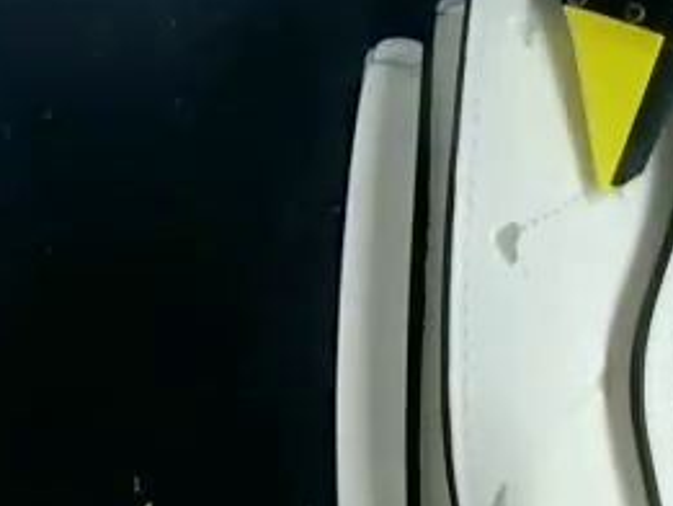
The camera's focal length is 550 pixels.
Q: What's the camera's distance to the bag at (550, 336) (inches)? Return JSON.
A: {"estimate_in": 3.9}
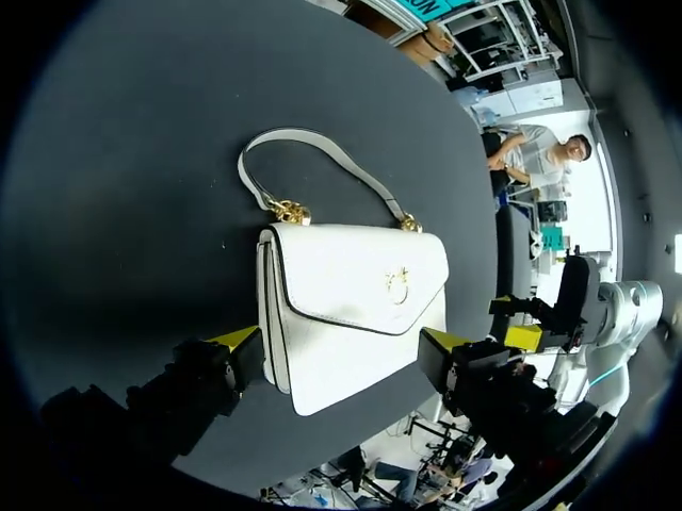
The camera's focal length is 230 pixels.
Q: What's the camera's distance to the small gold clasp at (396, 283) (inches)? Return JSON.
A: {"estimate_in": 7.4}
